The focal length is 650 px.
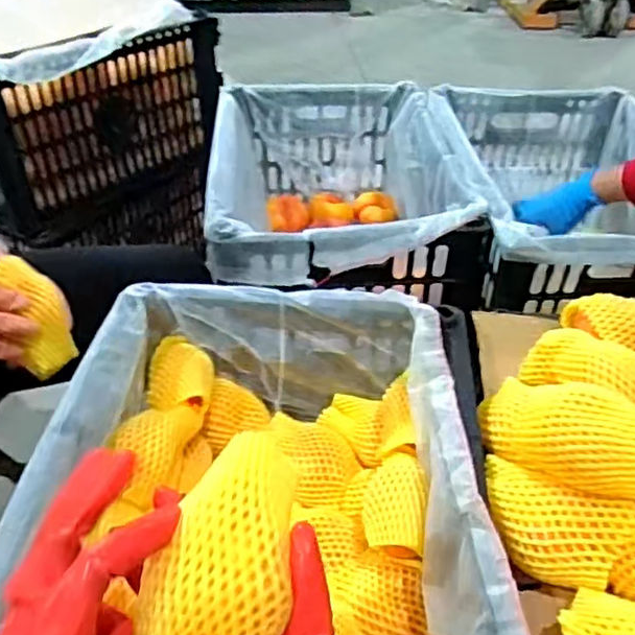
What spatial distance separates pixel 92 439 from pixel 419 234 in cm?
43.2

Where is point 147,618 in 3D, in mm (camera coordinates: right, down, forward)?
(-83, 148, 318)

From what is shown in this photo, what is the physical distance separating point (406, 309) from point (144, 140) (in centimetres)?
86.1

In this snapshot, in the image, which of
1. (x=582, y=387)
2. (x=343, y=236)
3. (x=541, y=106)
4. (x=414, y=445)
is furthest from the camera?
(x=541, y=106)

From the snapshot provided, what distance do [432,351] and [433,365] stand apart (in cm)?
1.3

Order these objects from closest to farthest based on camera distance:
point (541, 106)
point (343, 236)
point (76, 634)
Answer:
point (76, 634), point (343, 236), point (541, 106)

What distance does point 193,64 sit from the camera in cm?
129.4

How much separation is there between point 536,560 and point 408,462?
0.141 metres

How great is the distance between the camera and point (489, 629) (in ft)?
1.354

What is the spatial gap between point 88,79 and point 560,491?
3.426 feet

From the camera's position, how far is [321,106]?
115.7cm

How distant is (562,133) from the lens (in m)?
1.150

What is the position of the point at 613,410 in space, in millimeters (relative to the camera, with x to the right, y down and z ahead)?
(216, 68, 471)

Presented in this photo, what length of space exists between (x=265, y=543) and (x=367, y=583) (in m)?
0.269

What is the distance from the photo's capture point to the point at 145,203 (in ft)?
4.447

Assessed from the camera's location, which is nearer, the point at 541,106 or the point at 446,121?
the point at 446,121

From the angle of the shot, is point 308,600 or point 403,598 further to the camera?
point 403,598

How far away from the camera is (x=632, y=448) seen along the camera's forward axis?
45.1cm

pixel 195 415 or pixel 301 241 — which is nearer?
pixel 195 415

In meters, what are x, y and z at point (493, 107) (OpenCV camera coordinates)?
(0.307, -0.367, 1.124)

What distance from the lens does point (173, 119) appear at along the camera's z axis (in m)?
1.322

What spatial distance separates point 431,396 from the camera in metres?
0.557

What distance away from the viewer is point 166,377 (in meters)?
0.642
